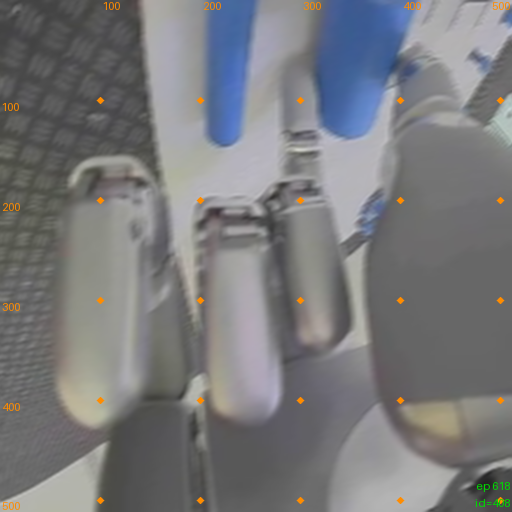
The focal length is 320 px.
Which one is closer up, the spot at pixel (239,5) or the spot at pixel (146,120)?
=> the spot at pixel (239,5)
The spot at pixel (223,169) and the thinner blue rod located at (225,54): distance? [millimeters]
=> 70 mm
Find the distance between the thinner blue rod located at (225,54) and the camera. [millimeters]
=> 84 mm
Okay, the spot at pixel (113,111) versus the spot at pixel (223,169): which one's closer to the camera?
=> the spot at pixel (113,111)
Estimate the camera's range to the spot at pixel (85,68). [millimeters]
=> 83 mm
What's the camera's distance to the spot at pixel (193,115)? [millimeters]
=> 117 mm
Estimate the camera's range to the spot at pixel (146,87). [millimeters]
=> 100 mm
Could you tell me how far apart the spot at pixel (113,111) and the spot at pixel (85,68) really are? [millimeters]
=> 17 mm
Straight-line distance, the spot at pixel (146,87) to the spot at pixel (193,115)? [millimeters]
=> 22 mm
